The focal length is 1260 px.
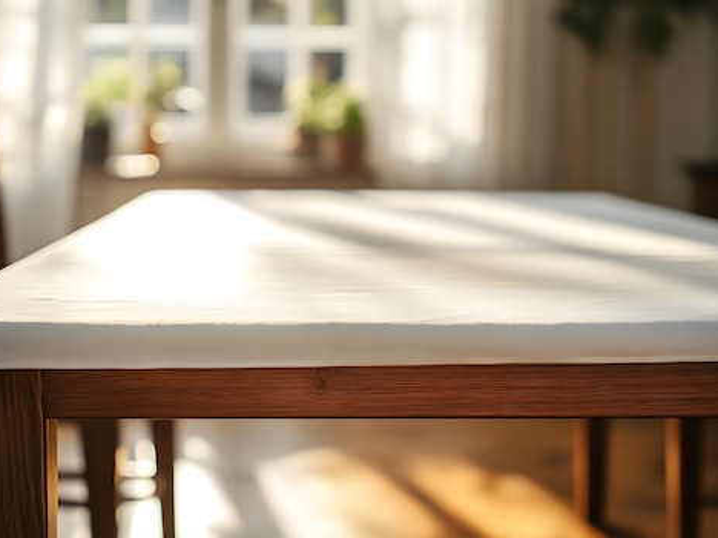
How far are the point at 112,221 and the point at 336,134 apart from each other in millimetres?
3081

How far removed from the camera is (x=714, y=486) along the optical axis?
10.4 ft

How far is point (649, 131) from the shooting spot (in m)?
5.24

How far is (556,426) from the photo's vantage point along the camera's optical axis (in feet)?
12.5

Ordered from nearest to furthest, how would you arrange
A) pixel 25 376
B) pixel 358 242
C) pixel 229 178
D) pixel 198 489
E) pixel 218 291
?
pixel 25 376, pixel 218 291, pixel 358 242, pixel 198 489, pixel 229 178

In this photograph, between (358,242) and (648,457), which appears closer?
(358,242)

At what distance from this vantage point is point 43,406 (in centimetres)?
110

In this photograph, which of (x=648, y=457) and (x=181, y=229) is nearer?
(x=181, y=229)

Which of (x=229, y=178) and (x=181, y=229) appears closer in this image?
(x=181, y=229)

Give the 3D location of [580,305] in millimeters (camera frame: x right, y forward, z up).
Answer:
(214, 1216, -35)

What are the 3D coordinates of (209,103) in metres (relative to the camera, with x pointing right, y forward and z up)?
(-0.65, 5.42, 0.72)

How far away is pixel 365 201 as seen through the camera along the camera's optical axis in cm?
282

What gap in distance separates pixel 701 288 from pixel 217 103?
14.0ft

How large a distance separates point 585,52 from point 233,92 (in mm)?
1499

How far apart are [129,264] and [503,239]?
63 cm

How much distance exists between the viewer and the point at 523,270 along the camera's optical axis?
151 centimetres

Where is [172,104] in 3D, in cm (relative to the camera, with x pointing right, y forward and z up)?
(-80, 539, 71)

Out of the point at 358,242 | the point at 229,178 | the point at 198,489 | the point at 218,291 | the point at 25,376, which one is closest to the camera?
the point at 25,376

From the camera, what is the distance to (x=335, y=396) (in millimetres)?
1123

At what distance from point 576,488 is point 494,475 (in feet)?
0.88

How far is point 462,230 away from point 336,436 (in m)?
1.65

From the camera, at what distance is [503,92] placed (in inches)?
204

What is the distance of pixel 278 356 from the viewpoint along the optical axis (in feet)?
3.58
